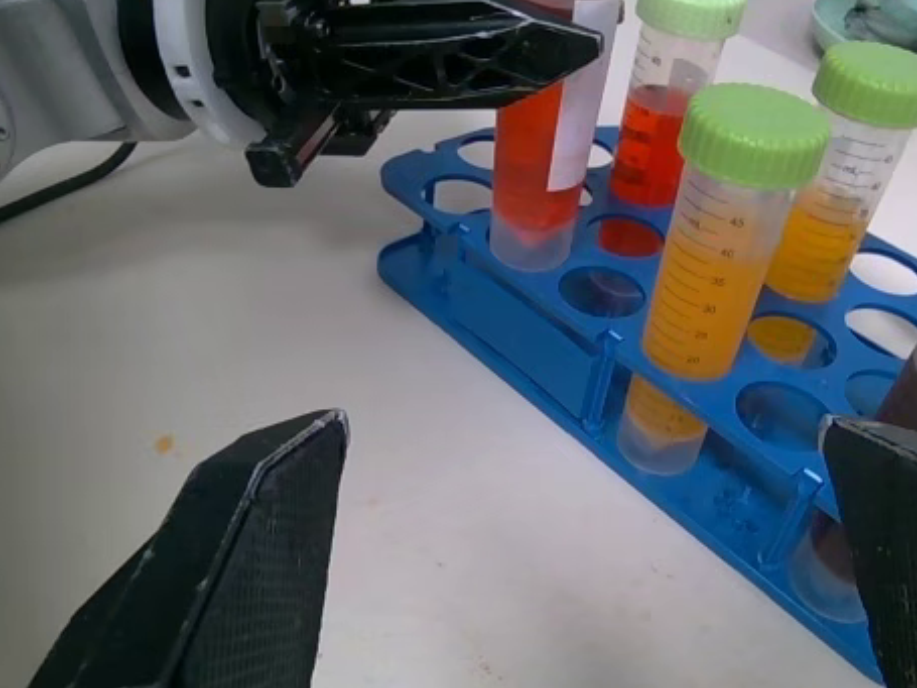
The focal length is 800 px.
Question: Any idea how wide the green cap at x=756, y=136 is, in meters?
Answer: 0.033 m

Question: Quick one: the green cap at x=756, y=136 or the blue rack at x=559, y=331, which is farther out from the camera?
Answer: The blue rack

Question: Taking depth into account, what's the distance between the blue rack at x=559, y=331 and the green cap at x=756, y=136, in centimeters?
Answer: 9.5 cm

